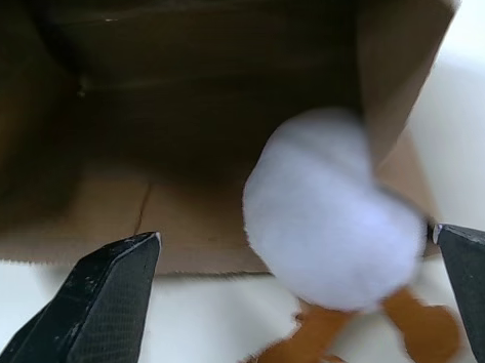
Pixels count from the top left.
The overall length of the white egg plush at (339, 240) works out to 6.4 cm.
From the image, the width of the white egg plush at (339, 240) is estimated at 4.3 cm.
